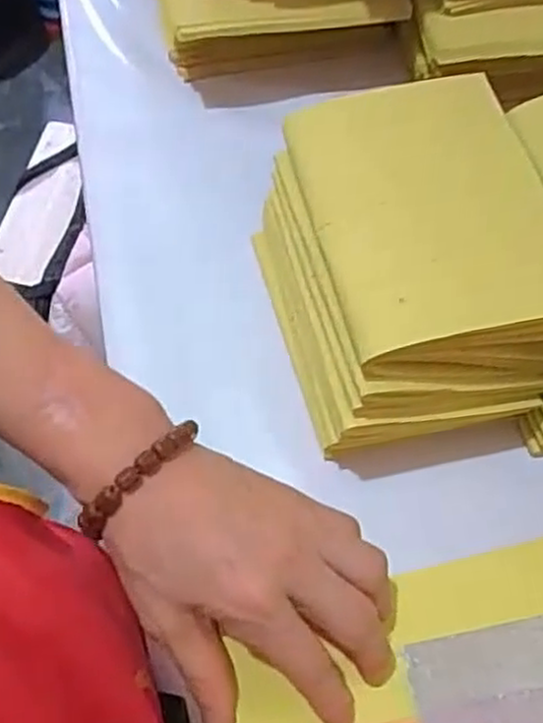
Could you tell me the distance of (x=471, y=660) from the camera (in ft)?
1.051

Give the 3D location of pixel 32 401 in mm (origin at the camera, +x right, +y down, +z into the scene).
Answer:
(-89, 15, 281)

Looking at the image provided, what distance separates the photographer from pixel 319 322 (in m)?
0.398

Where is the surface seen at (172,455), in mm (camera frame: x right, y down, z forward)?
(-38, 37, 291)

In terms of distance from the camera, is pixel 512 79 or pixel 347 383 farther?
pixel 512 79

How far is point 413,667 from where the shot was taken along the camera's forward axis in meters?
0.317

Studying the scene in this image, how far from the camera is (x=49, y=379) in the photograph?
0.287 meters

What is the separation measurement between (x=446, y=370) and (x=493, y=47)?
0.853ft

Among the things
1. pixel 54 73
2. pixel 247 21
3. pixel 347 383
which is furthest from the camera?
pixel 54 73

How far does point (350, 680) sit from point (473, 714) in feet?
0.173

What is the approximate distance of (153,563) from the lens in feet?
0.905

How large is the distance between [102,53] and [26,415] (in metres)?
0.409

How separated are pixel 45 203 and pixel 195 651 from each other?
2.033 ft

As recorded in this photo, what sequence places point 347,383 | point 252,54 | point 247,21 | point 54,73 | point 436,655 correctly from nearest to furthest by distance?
point 436,655 → point 347,383 → point 247,21 → point 252,54 → point 54,73

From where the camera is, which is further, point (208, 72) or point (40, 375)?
point (208, 72)

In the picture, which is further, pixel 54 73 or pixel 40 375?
pixel 54 73

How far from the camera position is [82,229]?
73.8 cm

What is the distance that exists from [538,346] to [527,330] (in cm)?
2.4

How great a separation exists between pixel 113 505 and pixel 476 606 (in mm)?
168

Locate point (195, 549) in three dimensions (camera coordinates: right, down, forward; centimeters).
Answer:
(-2.8, 6.9, 27.3)

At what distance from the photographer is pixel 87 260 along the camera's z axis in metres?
0.743

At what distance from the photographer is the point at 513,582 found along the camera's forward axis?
335 mm

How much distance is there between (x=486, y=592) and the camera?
0.334 m
